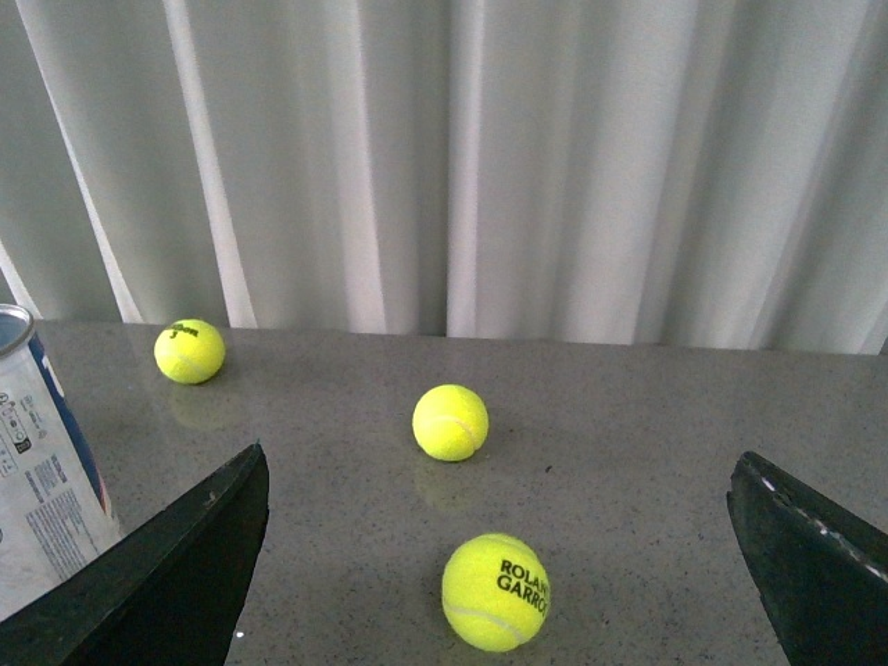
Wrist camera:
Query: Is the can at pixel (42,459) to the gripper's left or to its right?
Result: left
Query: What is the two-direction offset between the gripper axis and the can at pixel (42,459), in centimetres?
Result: left by 19.7 centimetres, down by 10.8 centimetres
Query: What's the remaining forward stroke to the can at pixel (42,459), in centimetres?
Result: roughly 11.8 centimetres
